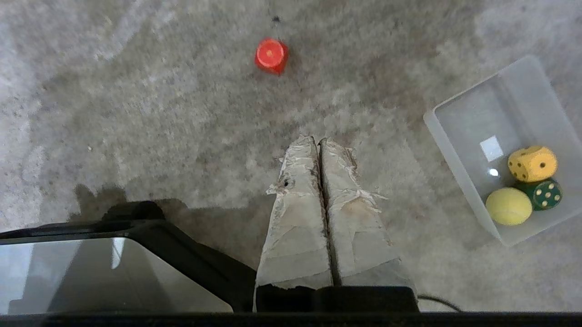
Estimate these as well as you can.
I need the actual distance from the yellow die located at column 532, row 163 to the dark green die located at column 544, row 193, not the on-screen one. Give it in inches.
2.2
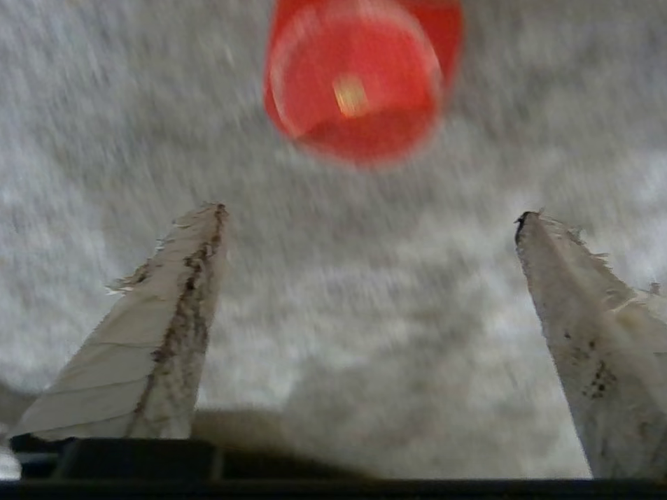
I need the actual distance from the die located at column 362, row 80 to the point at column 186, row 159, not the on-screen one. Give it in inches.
4.4
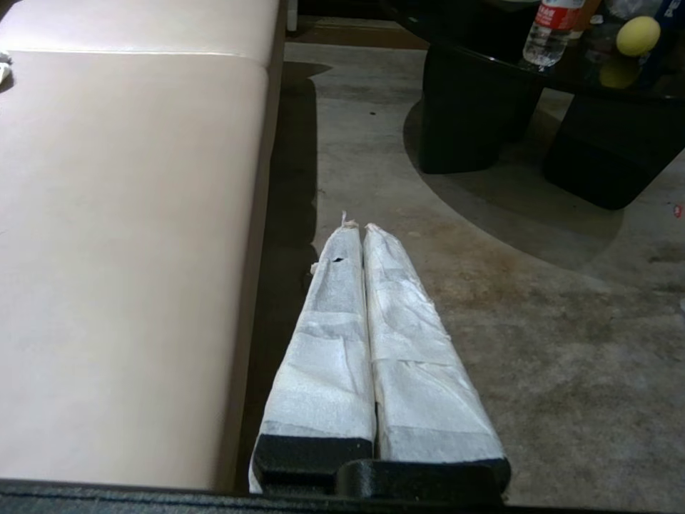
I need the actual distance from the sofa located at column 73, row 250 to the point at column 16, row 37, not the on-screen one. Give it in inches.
23.6
